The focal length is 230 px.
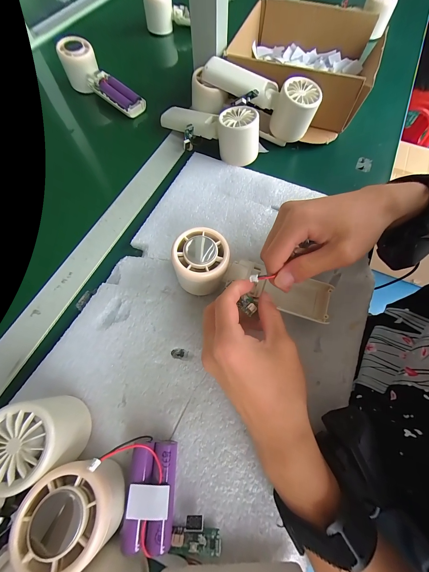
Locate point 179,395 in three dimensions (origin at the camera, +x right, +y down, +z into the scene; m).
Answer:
(-0.033, 0.104, 0.219)

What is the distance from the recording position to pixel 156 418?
0.21 metres

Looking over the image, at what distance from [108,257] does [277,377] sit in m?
0.24

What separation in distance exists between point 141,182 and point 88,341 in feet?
0.75

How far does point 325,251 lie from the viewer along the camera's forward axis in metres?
0.19

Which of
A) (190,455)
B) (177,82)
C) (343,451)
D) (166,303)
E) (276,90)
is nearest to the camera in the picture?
(343,451)

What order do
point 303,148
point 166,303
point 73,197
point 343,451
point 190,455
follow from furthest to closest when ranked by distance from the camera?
point 73,197 → point 303,148 → point 166,303 → point 190,455 → point 343,451

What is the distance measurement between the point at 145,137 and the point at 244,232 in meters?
0.30

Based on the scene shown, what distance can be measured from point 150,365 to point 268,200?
0.815ft

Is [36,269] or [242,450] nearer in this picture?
[242,450]

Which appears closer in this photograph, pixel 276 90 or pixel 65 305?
pixel 65 305

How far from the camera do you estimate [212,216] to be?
0.986ft

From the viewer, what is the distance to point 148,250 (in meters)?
0.28

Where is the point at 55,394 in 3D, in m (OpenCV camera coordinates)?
(-0.148, 0.101, 0.215)

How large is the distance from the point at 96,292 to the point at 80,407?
4.50 inches

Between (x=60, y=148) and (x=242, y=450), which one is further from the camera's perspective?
(x=60, y=148)

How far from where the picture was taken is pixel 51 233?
839mm

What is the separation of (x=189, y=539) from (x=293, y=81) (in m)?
0.49

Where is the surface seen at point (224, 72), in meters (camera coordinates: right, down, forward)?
(0.015, -0.299, 0.324)

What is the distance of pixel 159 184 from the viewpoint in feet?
1.12

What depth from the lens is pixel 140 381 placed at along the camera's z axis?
0.23m

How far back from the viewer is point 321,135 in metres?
0.36

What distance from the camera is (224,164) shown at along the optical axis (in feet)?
1.09
